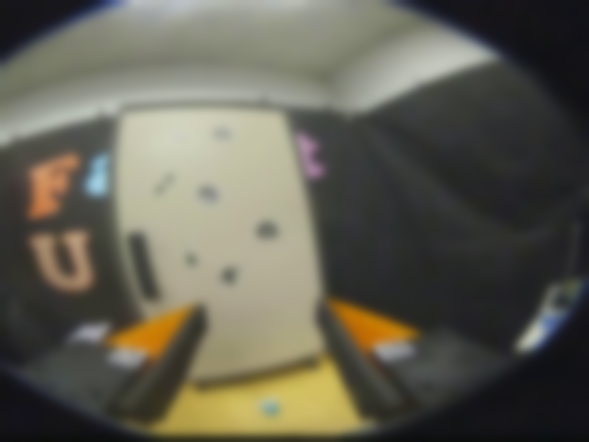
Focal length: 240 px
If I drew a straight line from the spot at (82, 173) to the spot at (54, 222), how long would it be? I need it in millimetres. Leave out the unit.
310
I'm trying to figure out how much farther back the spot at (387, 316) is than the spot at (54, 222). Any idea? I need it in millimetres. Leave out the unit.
501
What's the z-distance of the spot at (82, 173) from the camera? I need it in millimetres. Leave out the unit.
768
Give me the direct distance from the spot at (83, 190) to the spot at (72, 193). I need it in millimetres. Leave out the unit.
66
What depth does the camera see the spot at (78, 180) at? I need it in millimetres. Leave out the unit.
756
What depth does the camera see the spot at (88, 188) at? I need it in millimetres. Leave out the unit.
776
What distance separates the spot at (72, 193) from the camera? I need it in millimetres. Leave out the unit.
734
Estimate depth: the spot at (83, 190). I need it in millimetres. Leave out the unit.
765
